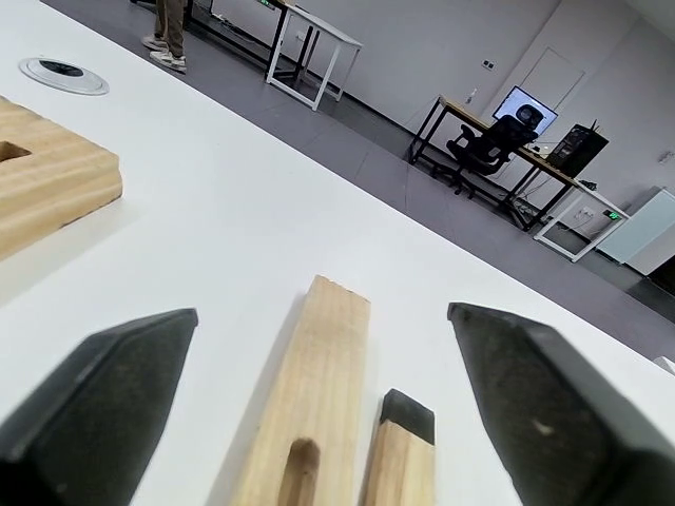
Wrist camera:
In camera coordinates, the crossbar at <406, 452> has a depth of 0.147 m.
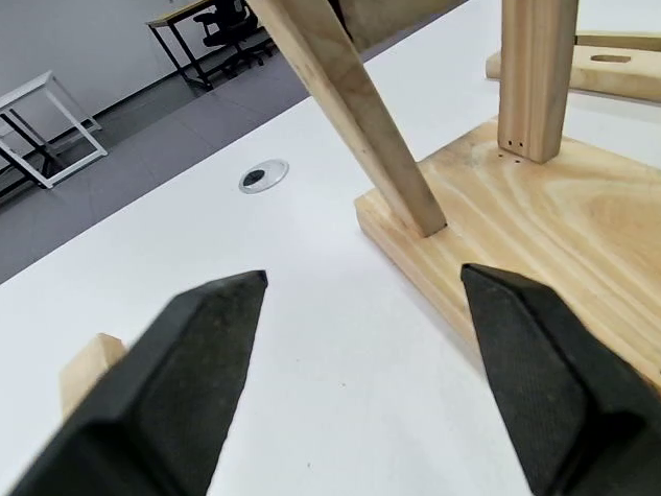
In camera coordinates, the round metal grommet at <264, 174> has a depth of 0.362 m.
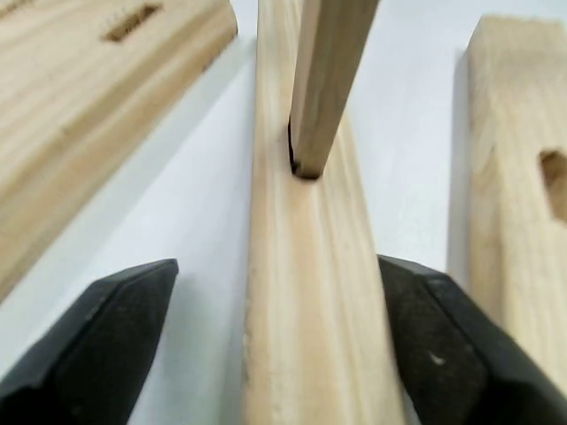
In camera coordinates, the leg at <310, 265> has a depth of 0.081 m.
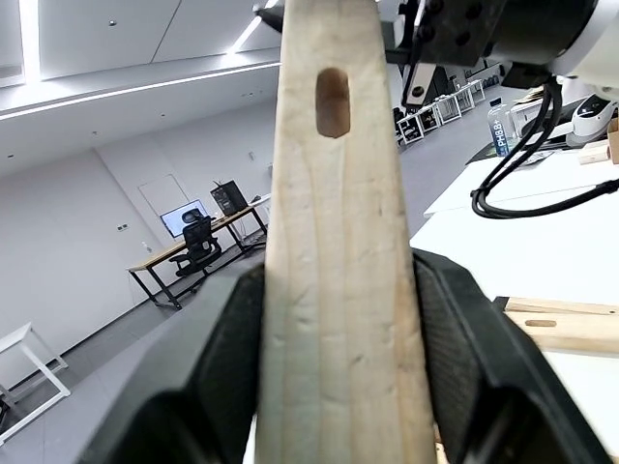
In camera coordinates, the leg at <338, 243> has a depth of 0.077 m.
